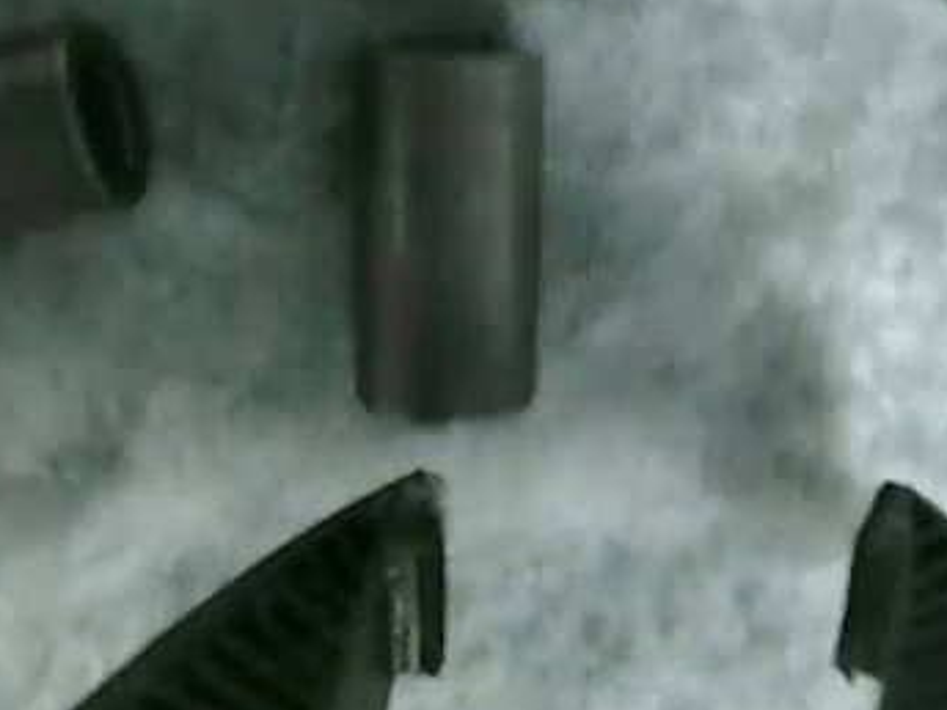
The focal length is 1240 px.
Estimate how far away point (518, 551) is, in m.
0.131
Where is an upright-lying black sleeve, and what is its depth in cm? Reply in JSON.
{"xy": [450, 229], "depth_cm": 11.6}
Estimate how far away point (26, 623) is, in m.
0.133
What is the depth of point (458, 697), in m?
0.134
